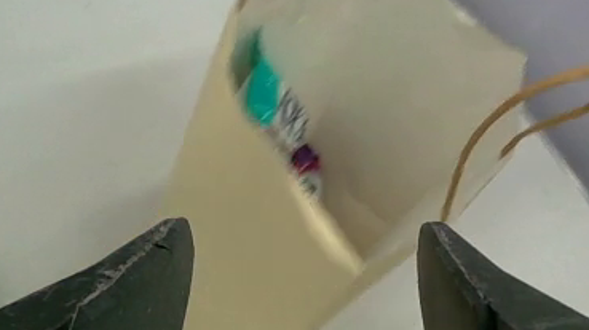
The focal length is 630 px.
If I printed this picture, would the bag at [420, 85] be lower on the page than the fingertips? no
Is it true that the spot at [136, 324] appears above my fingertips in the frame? no
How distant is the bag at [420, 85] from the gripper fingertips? 29.9 cm
